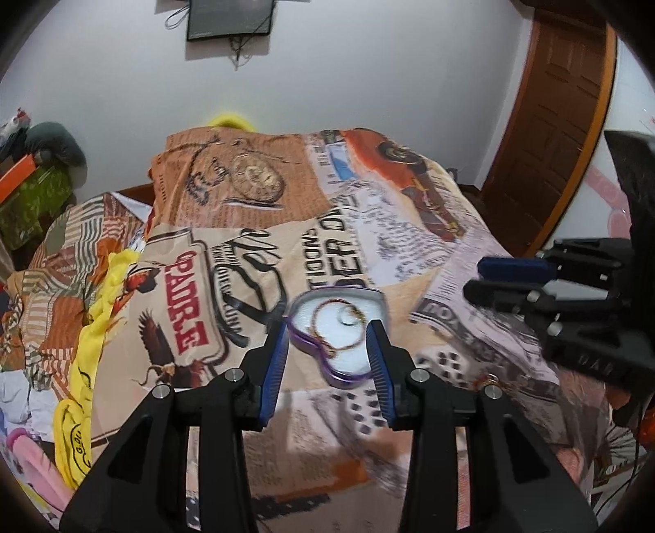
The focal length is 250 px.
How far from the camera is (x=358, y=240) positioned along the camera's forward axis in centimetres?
35.6

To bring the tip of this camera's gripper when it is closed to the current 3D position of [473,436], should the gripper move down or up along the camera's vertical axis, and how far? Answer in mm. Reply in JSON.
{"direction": "down", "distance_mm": 20}

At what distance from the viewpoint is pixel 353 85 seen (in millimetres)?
1142

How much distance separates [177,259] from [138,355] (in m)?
0.211

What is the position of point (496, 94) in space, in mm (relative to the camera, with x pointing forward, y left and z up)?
(1331, -1353, 1363)

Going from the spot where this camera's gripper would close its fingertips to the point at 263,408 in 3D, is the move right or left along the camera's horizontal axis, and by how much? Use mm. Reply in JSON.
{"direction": "left", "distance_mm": 21}

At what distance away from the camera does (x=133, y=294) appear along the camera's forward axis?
9.01 inches

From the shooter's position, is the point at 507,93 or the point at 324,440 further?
the point at 507,93

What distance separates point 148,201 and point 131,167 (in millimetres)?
711

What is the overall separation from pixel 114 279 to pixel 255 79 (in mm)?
1156

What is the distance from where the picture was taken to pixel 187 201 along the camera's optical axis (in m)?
0.411

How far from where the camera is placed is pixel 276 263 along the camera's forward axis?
11.61 inches

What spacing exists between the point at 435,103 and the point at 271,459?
187.6 centimetres

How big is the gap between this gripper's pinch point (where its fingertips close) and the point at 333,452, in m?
0.124

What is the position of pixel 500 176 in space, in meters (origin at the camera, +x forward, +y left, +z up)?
(1.678, -1.470, 0.749)

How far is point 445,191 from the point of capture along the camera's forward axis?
1.987 ft

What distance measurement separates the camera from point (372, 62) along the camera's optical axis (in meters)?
1.058

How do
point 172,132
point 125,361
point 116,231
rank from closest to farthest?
point 125,361 < point 116,231 < point 172,132

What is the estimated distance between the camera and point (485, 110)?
1.433 metres

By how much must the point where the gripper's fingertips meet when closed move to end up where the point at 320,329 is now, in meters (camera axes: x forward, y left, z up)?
(0.104, 0.007, -0.027)

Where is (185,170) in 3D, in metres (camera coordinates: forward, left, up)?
(0.411, 0.280, 0.184)

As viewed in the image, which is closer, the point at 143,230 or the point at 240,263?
the point at 240,263

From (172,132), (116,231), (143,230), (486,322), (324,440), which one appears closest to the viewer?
(324,440)

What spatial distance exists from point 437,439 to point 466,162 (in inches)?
89.85

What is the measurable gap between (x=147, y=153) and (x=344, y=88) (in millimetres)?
1149

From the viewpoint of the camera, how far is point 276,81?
101.9cm
